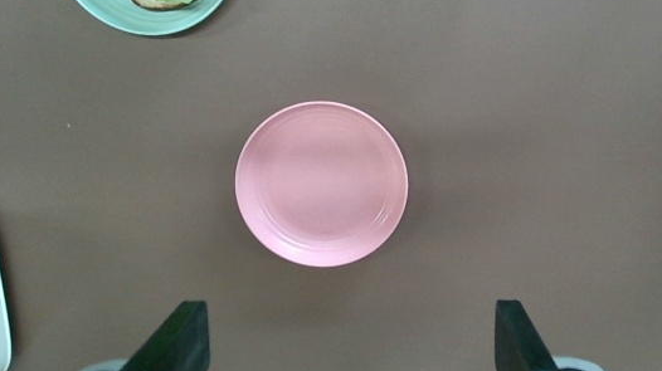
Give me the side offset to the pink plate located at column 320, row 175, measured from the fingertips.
6.6 cm left, approximately.

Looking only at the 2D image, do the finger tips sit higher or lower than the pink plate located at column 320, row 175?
In the 2D image, the finger tips appear lower than the pink plate located at column 320, row 175.

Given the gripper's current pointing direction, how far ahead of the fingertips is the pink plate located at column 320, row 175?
Around 41.8 cm to go.

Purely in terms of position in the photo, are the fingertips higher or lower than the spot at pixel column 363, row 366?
The fingertips are higher in the photo.

